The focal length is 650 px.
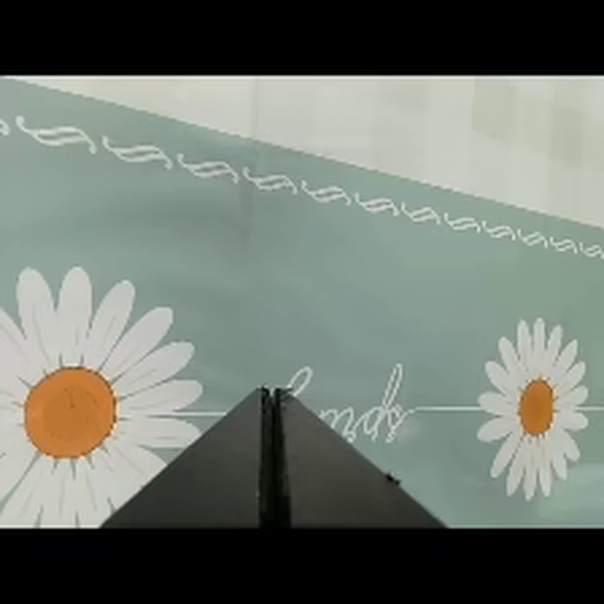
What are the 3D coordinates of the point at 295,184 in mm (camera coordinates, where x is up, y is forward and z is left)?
(65, 330, -7)

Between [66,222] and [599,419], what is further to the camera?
[599,419]

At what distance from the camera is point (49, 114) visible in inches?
10.38

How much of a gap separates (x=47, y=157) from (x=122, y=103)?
0.04 meters

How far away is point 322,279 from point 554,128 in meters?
0.22

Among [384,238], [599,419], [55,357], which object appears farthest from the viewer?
[599,419]

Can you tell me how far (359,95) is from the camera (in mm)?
352

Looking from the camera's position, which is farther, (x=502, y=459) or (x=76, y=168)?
(x=502, y=459)

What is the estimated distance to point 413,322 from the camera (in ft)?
1.24

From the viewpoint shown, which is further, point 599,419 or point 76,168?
point 599,419

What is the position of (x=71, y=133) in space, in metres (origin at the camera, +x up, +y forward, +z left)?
(0.075, 0.269, 0.087)

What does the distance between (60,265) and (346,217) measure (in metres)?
0.15

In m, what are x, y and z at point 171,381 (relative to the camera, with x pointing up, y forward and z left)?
(-0.031, 0.294, 0.050)

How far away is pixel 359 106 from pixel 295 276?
10.3cm

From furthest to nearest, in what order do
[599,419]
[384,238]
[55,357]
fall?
1. [599,419]
2. [384,238]
3. [55,357]

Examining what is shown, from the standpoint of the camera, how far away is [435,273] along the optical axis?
0.39m

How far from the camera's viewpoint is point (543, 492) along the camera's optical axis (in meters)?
0.45

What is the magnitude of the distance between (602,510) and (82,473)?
39.9cm

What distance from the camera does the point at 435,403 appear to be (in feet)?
1.27

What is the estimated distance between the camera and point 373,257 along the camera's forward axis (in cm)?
35.9

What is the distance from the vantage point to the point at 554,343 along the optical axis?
45.1 centimetres

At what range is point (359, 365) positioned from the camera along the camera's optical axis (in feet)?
1.16

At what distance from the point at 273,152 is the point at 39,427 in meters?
0.17
